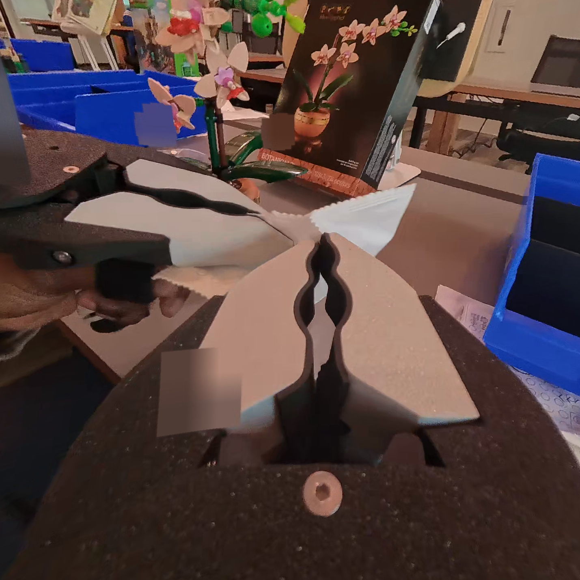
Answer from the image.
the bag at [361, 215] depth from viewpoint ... 15 centimeters.
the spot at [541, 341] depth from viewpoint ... 20 centimeters.
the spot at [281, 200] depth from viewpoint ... 48 centimeters.
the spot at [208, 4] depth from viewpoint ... 18 centimeters.
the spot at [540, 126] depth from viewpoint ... 134 centimeters.
